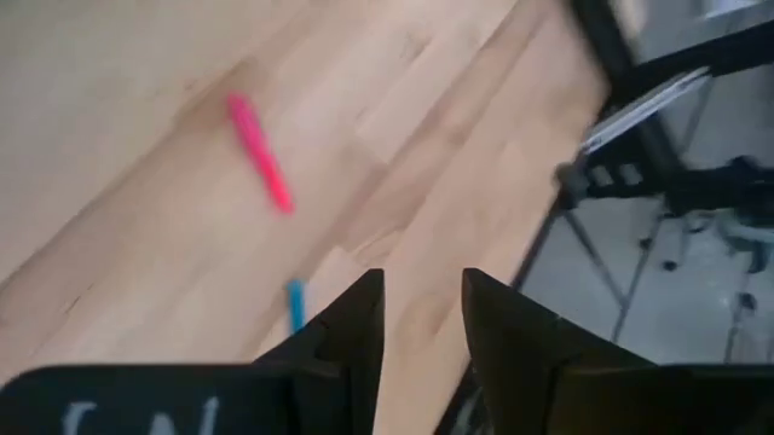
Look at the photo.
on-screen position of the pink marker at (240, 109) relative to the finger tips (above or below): above
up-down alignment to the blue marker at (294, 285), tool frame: 9.0 cm down
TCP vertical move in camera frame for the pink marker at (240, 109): up
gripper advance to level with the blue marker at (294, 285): 16.3 cm
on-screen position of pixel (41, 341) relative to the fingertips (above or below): below
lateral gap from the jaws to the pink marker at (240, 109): 11.4 cm to the left
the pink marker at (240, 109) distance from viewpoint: 26.8 cm
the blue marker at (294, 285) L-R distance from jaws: 8.3 cm to the left
